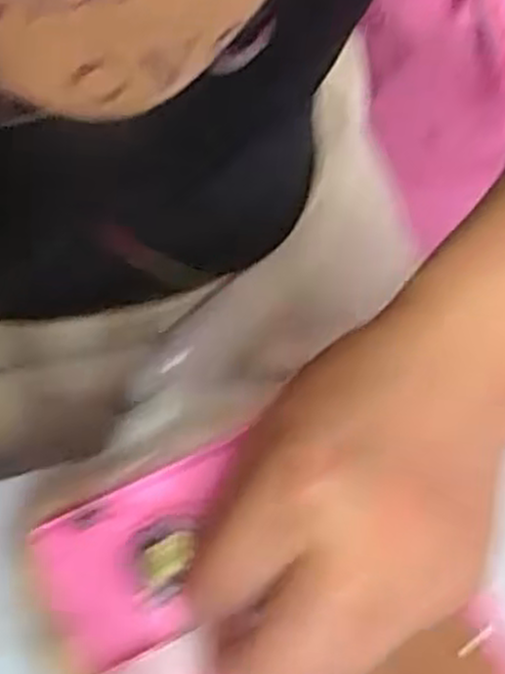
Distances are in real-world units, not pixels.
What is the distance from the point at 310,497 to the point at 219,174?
0.755ft

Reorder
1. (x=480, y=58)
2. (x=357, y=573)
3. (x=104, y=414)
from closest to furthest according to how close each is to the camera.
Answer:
(x=357, y=573), (x=104, y=414), (x=480, y=58)

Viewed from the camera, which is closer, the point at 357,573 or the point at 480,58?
the point at 357,573

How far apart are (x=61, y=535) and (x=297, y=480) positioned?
10.0 centimetres

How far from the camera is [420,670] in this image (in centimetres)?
26.6

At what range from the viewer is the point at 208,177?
395 millimetres

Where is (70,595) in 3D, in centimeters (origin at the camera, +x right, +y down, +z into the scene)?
(-6.2, 8.9, 25.3)

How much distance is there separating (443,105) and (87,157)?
1.555 feet

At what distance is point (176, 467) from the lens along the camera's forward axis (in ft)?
0.902

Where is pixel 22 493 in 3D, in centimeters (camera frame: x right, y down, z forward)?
(-9.0, 6.2, 29.0)

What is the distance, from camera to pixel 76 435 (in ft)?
1.258

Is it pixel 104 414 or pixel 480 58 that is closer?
pixel 104 414

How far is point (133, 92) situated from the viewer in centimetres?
25.1

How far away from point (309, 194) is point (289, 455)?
276mm

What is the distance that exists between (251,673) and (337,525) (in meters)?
0.048

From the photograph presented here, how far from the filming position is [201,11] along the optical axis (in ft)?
0.756

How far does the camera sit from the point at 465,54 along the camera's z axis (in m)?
0.738

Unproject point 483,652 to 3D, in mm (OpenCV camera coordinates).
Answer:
(79, 109, 266)

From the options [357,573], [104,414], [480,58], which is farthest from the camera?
[480,58]

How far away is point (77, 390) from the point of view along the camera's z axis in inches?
15.53

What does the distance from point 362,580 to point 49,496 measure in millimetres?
128

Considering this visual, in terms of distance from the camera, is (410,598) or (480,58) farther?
(480,58)

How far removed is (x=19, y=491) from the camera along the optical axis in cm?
29.2
